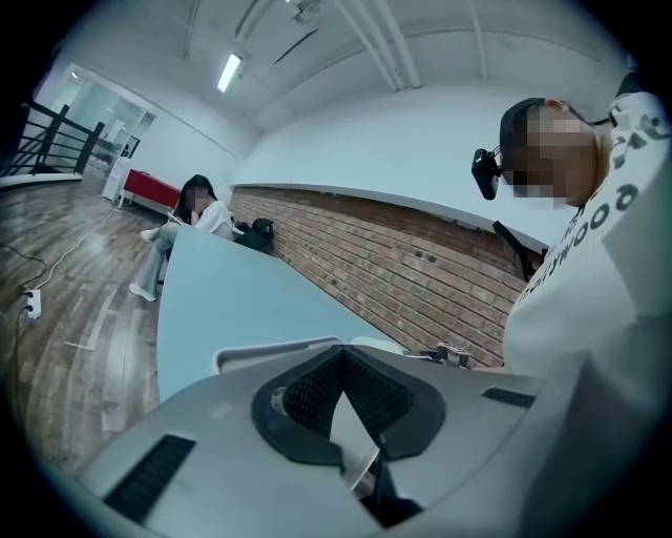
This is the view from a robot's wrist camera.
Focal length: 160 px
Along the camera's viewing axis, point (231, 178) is 306.4 cm out.
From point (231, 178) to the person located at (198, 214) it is 323.3 cm.
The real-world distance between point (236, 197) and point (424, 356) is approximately 385.6 cm.
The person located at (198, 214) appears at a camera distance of 89.4 cm.
